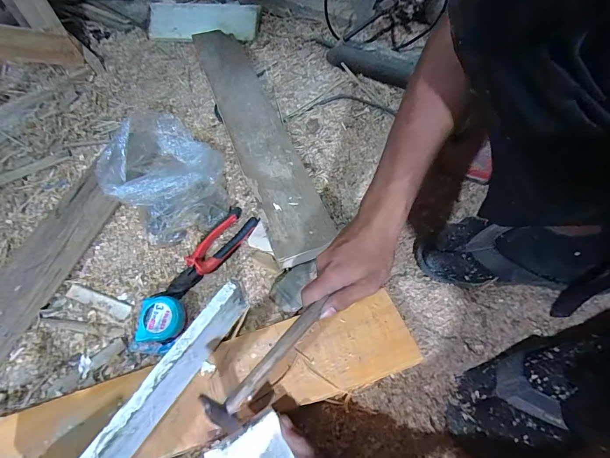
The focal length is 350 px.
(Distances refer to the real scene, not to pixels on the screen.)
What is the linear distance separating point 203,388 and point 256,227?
8.86 inches

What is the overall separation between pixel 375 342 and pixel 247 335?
16.1cm

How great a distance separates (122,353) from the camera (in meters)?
0.470

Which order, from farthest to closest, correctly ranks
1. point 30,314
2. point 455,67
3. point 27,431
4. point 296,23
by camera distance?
point 296,23 > point 30,314 > point 27,431 > point 455,67

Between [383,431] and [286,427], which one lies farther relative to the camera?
[383,431]

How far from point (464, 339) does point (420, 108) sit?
0.309 m

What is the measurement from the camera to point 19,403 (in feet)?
1.474

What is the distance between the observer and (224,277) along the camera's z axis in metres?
0.507

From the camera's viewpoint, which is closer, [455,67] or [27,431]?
[455,67]

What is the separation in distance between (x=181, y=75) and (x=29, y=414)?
673mm

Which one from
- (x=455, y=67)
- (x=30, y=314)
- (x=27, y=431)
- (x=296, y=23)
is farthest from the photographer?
(x=296, y=23)

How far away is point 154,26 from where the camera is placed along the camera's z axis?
0.821 metres

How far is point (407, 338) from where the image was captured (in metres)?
0.431

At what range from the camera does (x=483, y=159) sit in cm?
53.5

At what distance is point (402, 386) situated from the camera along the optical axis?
0.448m

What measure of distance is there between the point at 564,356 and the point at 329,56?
0.634 m

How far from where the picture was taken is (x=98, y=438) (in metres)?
0.309

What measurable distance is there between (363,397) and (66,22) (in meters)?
1.008

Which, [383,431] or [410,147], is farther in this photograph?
[383,431]

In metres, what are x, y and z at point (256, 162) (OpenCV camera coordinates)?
(-0.081, -0.110, 0.577)

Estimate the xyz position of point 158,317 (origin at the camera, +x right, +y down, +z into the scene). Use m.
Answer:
(-0.191, 0.116, 0.457)

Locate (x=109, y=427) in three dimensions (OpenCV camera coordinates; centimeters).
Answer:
(-17.5, 17.7, 31.3)

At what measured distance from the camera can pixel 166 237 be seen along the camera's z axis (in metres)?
0.520
